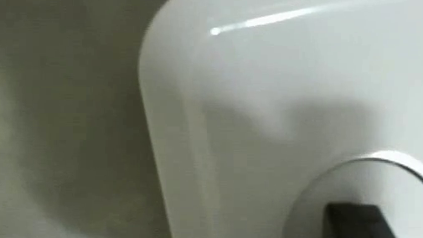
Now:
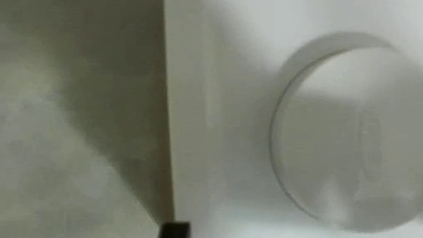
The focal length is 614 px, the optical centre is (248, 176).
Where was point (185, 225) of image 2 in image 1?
on the gripper
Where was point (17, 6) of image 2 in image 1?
[77, 141]
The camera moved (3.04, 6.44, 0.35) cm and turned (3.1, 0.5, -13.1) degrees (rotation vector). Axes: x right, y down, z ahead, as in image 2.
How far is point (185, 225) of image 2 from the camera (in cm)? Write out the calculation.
Same point in image 1: it moves with the camera, so can't triangulate
Estimated depth ≈ 14.9 cm
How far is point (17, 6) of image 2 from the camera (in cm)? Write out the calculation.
Same point in image 1: (77, 141)
Lens distortion: small
With the camera's turn undone = (77, 141) rotated by (-3.1, -0.5, 13.1) degrees = (80, 136)
Parallax in y = 136 - 6 = 130 px
Pixels from centre = 136 - 176 = -40 px
Depth = (focal length · move down - pixels from centre · move ahead) / parallax = (614 · 6.44 - (-40) · 0.35) / 130 = (3954.16 - (-14)) / 130 = 3968.16 / 130 = 30.5 cm
